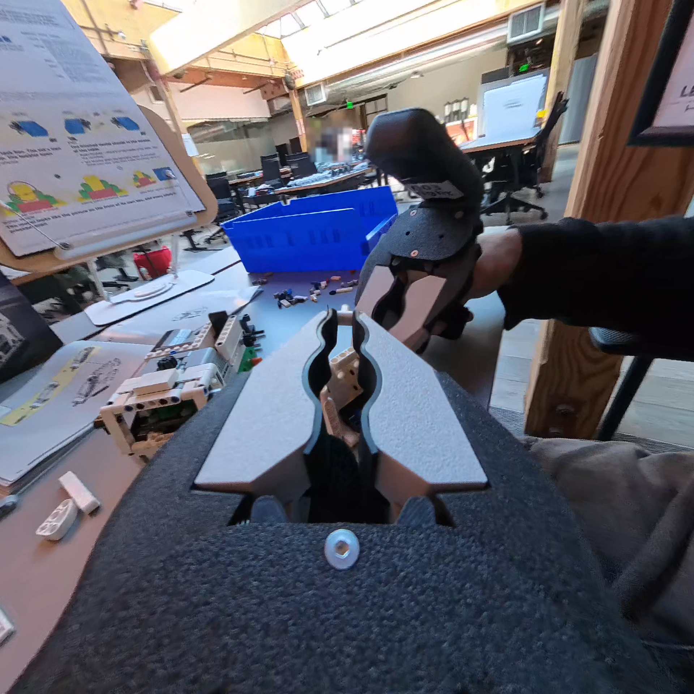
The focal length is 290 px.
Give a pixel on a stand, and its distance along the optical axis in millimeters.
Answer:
[75, 131], 469 millimeters

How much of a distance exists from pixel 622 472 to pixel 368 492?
31.6cm

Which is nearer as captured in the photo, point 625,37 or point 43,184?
point 43,184

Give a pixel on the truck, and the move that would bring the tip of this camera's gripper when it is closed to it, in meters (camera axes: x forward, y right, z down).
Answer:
(165, 390), offset (0.048, -0.125, 0.045)

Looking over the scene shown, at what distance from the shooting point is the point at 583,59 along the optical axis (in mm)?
4711

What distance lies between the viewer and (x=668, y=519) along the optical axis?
23.2 cm

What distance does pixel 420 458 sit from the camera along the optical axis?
0.069 m

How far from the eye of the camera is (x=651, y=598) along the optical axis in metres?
0.200

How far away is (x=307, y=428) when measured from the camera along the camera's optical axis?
77mm

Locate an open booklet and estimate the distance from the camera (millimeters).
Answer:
(56,394), 332 millimeters

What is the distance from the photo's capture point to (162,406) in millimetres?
215

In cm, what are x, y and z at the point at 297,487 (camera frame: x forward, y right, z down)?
(7.0, -1.2, 3.4)

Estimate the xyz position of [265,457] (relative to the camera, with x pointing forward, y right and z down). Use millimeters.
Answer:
(69, -19, 26)

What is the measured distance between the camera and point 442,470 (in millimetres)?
67

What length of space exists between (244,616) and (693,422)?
1467 millimetres

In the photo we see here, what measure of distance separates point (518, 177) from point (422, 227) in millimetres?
3238

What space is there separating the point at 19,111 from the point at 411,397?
71.7 cm

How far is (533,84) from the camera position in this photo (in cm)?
293.6

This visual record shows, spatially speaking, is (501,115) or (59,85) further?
(501,115)

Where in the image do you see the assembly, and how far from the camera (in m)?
(343, 372), 0.212 m

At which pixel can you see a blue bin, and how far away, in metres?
(311, 232), 0.495 metres

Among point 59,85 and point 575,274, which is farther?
point 59,85
